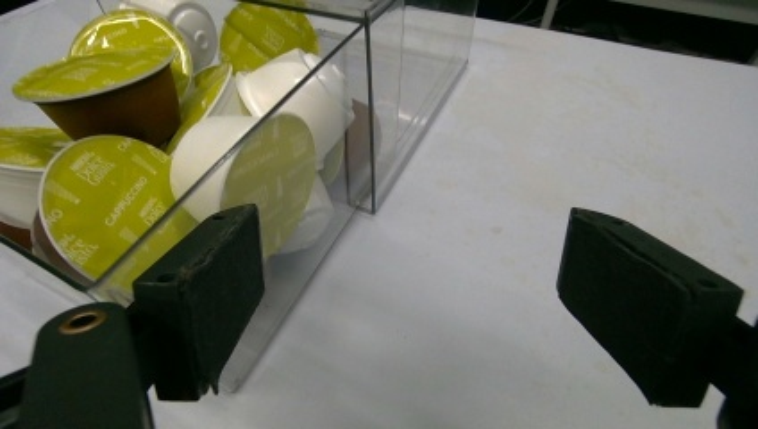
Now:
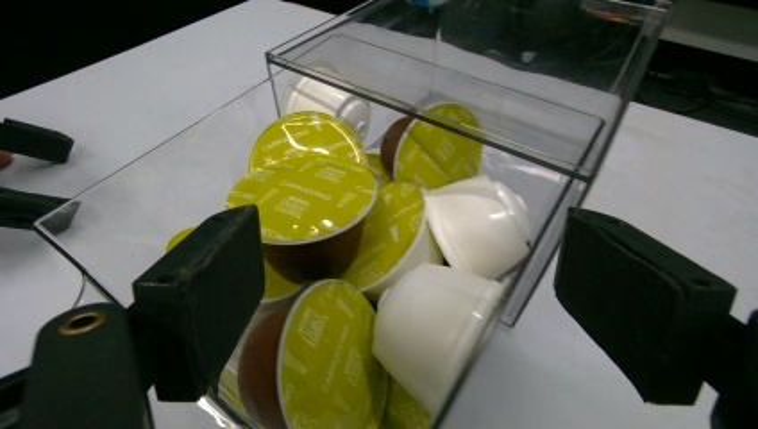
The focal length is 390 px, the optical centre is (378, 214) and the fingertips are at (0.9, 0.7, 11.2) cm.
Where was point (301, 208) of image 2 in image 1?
[88, 74]
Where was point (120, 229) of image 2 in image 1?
out of view
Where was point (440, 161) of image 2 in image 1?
[269, 52]
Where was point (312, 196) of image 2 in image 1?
[103, 65]
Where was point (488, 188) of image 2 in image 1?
[295, 55]
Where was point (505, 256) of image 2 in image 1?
[322, 119]
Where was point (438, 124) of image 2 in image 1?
[251, 0]
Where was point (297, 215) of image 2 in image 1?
[82, 79]
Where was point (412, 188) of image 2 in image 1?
[225, 67]
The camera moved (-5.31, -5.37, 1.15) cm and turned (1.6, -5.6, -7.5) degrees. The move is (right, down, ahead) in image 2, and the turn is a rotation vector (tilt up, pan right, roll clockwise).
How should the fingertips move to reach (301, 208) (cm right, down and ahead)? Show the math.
Match in image 1: (88, 74)
Lens distortion: small
Without the rotation = (88, 74) rotated by (-1.6, 5.6, 7.5) degrees = (164, 63)
Disparity in y = 63 - 208 = -145 px
Pixels from centre = 63 - 214 = -151 px
Depth = (focal length · move down - pixels from centre · move ahead) / disparity = (390 · (-5.37) - (-151) · 1.15) / (-145) = (-2094.3 - (-173.65)) / (-145) = -1920.65 / (-145) = 13.2 cm
Right of the camera = (x - centre x) · depth / focal length = (301 - 378) · 13.2 / 390 = -2.6 cm
Down from the camera = (y - centre y) · depth / focal length = (208 - 214) · 13.2 / 390 = -0.2 cm
Offset = (right, down, depth) - fingertips = (-2.6, -0.2, 13.2) - (0.9, 0.7, 11.2) = (-3.5, -0.9, 2.0) cm
Between the fingers? no
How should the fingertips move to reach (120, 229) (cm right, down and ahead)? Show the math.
Match in image 1: out of view, so can't triangulate
Estimated depth ≈ 15.3 cm
Right of the camera = (x - centre x) · depth / focal length = (120 - 378) · 15.3 / 390 = -10.1 cm
Down from the camera = (y - centre y) · depth / focal length = (229 - 214) · 15.3 / 390 = 0.6 cm
Offset = (right, down, depth) - fingertips = (-10.1, 0.6, 15.3) - (0.9, 0.7, 11.2) = (-11.0, -0.1, 4.1) cm
Between the fingers? no
